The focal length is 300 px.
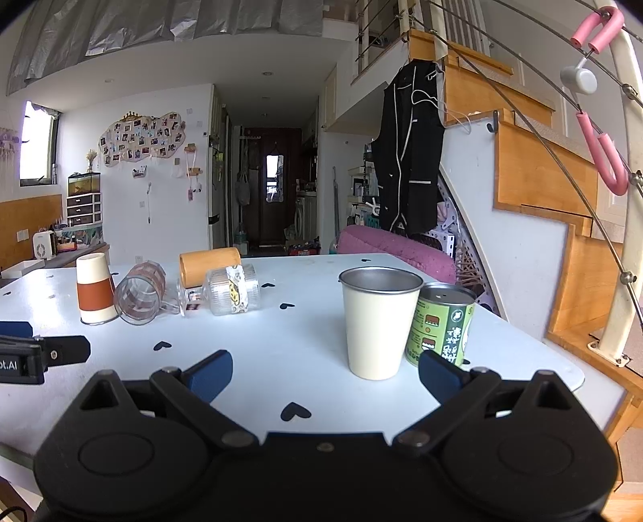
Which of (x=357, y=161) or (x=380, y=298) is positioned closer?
(x=380, y=298)

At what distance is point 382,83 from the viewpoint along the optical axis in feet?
3.81

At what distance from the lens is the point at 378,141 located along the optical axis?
115.8 centimetres

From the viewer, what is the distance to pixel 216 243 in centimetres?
285.6

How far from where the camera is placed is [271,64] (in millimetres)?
1855

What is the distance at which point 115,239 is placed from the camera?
2289 millimetres

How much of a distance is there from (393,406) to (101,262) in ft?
1.50

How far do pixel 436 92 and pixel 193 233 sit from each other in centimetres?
230.7

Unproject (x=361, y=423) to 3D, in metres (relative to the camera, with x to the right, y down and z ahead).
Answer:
(0.028, 0.124, 0.234)

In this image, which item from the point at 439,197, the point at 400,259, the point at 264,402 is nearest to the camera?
the point at 264,402

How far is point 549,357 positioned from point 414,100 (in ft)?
3.00

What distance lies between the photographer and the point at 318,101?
2.74 meters

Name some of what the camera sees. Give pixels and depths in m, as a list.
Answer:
- upright cream cup [378, 321]: 0.267 m
- green can [440, 325]: 0.289 m

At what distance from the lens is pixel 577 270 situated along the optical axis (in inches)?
17.25

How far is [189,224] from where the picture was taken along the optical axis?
244.1 centimetres

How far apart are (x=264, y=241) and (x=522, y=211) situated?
4289 mm

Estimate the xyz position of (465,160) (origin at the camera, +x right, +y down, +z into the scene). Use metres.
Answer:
(0.381, -0.329, 0.722)

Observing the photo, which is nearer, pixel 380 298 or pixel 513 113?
pixel 380 298
